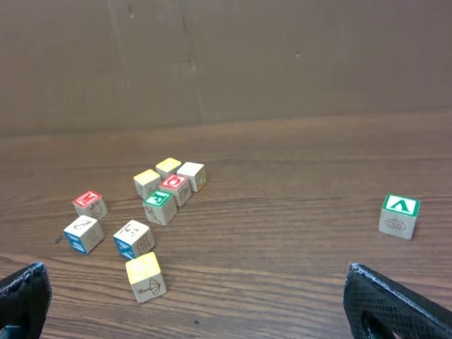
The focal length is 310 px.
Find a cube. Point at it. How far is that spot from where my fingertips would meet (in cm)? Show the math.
Where the fingertips would meet: pixel (194, 280), depth ≈ 9.5 cm
Cube: pixel (146, 281), depth ≈ 28.2 cm
Forward = object depth - fingertip depth = 28.2 - 9.5 = 18.7 cm
Right of the fingertips ≈ -4.5 cm
Down from the fingertips ≈ 7.0 cm
Total distance = √(forward² + right² + down²) = √(18.7² + (-4.5)² + 7.0²) = 20.5 cm
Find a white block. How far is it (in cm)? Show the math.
Position in the image: (83, 232)
Edge pixels: (72, 246), (97, 220)
Apparent span = √((97 - 72)² + (246 - 220)²) = 36 px
True span ≈ 4.2 cm
Depth = focal length · true span / apparent span = 310 · 4.2 / 36 = 36.2 cm
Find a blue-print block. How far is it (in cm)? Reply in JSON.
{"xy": [125, 249], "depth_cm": 33.6}
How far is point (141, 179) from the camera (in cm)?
43.2
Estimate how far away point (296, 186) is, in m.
0.41
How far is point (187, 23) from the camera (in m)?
0.55
